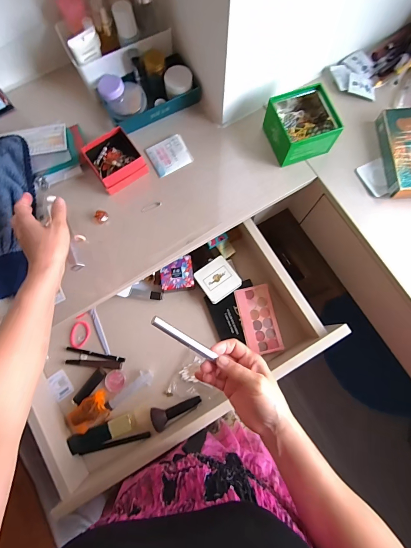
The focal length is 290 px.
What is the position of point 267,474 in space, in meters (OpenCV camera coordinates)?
(0.085, 0.277, 0.405)

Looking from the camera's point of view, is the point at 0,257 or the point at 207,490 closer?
the point at 207,490

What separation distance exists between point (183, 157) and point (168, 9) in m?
0.257

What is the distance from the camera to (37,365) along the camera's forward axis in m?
0.351

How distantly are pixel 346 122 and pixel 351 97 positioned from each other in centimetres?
6.2

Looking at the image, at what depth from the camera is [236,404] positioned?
386 mm

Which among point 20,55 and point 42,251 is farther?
point 20,55

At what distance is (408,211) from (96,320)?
0.665 meters

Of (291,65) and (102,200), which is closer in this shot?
(102,200)

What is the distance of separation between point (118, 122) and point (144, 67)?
0.118 metres

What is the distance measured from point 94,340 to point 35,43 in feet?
1.986

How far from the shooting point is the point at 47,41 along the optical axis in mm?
584

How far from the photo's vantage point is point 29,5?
528 millimetres

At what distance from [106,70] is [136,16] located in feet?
0.350

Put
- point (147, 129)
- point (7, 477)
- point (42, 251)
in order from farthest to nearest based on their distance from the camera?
1. point (147, 129)
2. point (42, 251)
3. point (7, 477)

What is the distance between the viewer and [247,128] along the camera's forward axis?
1.976 ft

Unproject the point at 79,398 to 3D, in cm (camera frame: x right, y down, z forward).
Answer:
(-25.3, 25.1, 59.0)

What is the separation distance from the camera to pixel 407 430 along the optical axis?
1.223 m

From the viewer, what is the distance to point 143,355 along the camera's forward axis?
62.8cm

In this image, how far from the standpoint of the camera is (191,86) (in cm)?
57.7

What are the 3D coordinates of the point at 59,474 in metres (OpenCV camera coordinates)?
(-0.255, 0.350, 0.514)

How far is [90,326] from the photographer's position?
25.10 inches

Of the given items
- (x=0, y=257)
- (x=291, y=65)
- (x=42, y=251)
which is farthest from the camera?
(x=291, y=65)
